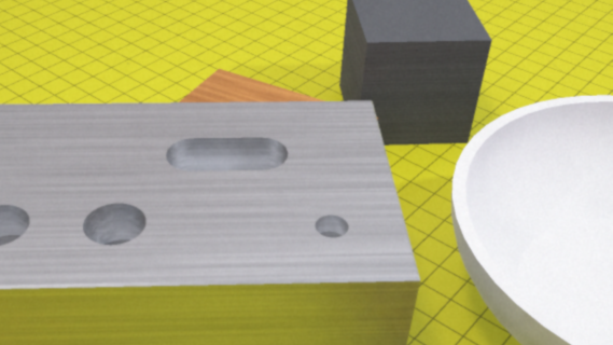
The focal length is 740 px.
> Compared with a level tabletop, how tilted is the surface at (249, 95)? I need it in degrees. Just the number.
0
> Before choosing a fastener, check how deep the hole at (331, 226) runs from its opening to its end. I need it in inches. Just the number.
0.2
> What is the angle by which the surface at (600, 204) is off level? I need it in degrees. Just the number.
38
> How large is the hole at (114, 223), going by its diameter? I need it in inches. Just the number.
0.5
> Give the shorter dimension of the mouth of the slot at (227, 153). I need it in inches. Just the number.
0.5
